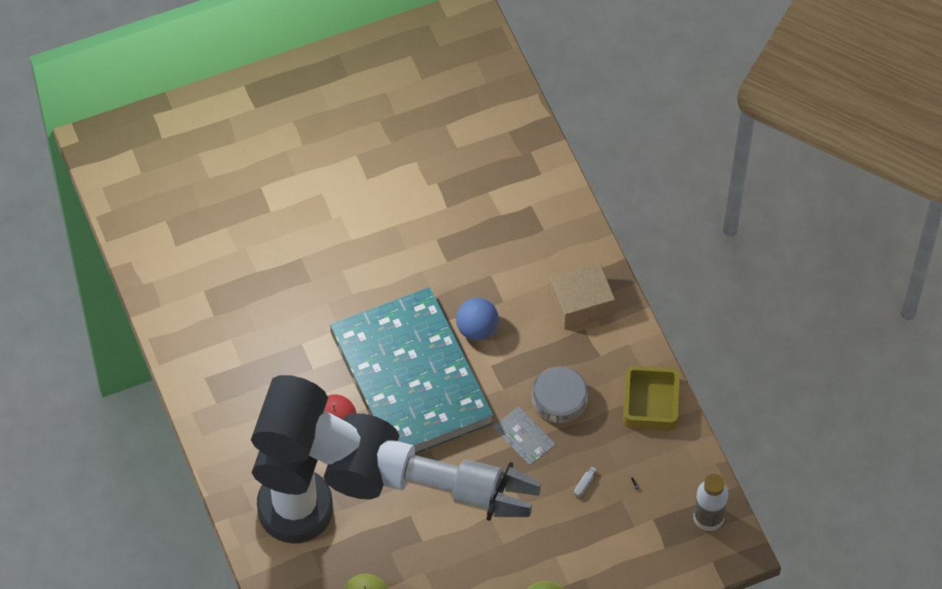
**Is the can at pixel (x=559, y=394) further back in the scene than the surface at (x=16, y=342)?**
No.

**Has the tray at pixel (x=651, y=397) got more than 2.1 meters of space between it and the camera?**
Yes.

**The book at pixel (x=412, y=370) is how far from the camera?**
Roughly 4.78 meters.

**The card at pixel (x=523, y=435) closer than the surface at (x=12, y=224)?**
Yes.

